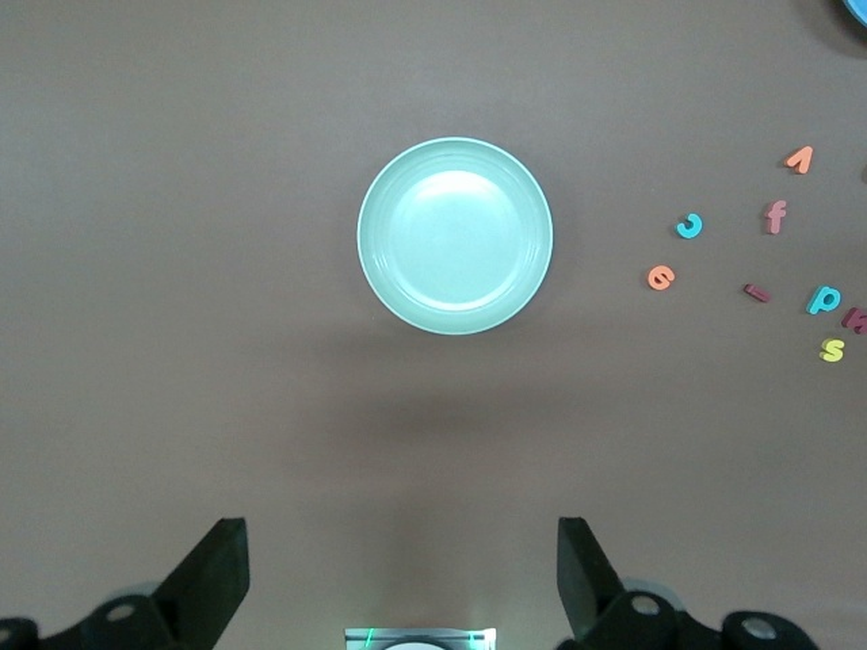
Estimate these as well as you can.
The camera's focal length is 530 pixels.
> Specify the displacement of the fingertips to the green plate at pixel x=455, y=233, resolved along the gripper's left-right, up-down and forward-back axes. Report lengths in cm. No need to be exact.
3 cm to the right, 13 cm up and 40 cm forward to reach the green plate at pixel x=455, y=233.
